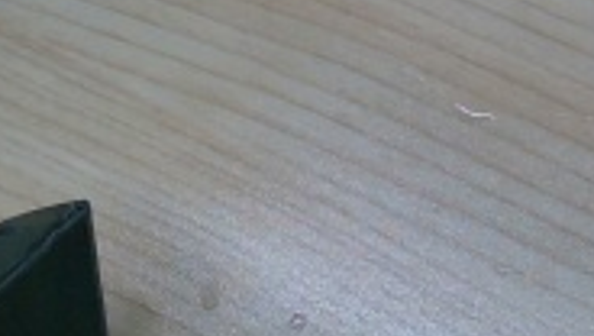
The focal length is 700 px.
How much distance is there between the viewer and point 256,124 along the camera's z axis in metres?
0.12

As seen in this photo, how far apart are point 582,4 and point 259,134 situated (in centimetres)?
6.1

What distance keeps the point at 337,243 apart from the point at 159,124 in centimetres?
3.6

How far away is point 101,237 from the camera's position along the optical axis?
0.355ft

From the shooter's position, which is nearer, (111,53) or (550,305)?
(550,305)

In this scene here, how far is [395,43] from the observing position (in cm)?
11.9

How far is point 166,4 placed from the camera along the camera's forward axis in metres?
0.13

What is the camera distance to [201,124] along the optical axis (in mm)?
116

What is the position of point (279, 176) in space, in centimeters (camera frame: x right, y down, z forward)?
(-0.2, 0.1, 11.0)

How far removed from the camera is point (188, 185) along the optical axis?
11.1 cm

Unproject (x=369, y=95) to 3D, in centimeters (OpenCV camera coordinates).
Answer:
(1.2, -1.2, 11.5)

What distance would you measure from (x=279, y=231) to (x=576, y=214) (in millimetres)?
45

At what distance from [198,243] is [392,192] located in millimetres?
30

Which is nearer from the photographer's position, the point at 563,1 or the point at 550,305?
the point at 550,305

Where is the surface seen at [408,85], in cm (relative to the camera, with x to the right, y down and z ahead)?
(1.9, -1.4, 11.5)

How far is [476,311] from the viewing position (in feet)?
0.32

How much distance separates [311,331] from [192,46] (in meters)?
0.05

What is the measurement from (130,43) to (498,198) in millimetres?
68

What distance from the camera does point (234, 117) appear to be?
0.380 feet

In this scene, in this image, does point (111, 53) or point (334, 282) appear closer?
point (334, 282)

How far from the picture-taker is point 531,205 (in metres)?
0.10
